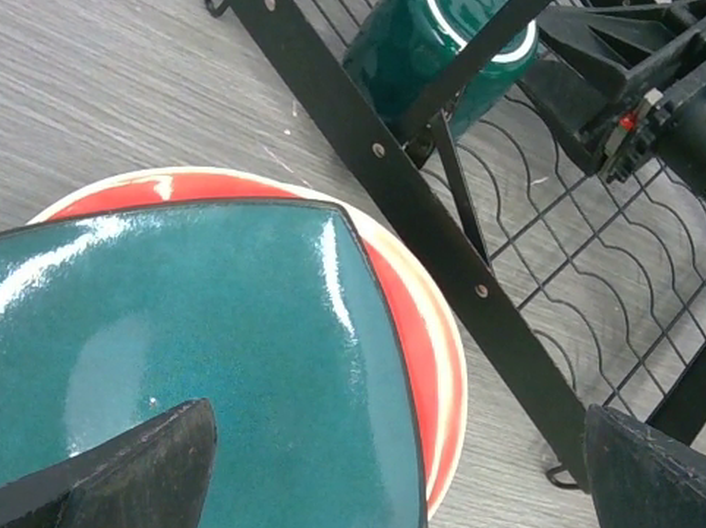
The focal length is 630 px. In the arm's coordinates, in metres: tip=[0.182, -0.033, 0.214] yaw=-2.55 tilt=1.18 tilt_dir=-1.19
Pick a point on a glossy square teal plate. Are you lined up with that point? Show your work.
Glossy square teal plate: at (135, 310)
Spot straight below the gripper: (248, 457)
Error right in the picture ≈ -0.050 m
Error up in the picture ≈ 0.060 m
Picture right, in the arm's axes = (cos(yaw), sin(yaw)) = (cos(-2.55), sin(-2.55)) = (-0.830, -0.558)
Picture up, in the arm's axes = (-sin(yaw), cos(yaw)) = (0.558, -0.830)
Move = error right * picture right + error up * picture up = -0.050 * (-0.830, -0.558) + 0.060 * (0.558, -0.830) = (0.075, -0.022) m
Target = tip + move = (0.182, -0.033) + (0.075, -0.022) = (0.257, -0.055) m
Length of the move = sqrt(0.075^2 + (-0.022)^2) = 0.078 m
Lined up (within 0.02 m)? 0.078 >= 0.02, so no
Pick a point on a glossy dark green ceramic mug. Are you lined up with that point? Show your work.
Glossy dark green ceramic mug: at (424, 24)
Spot straight below the gripper: (248, 457)
Error right in the picture ≈ 0.061 m
Error up in the picture ≈ 0.209 m
Picture right, in the arm's axes = (cos(yaw), sin(yaw)) = (cos(-2.55), sin(-2.55)) = (-0.830, -0.558)
Picture up, in the arm's axes = (-sin(yaw), cos(yaw)) = (0.558, -0.830)
Move = error right * picture right + error up * picture up = 0.061 * (-0.830, -0.558) + 0.209 * (0.558, -0.830) = (0.066, -0.208) m
Target = tip + move = (0.182, -0.033) + (0.066, -0.208) = (0.248, -0.241) m
Length of the move = sqrt(0.066^2 + (-0.208)^2) = 0.218 m
Lined up (within 0.02 m)? 0.218 >= 0.02, so no
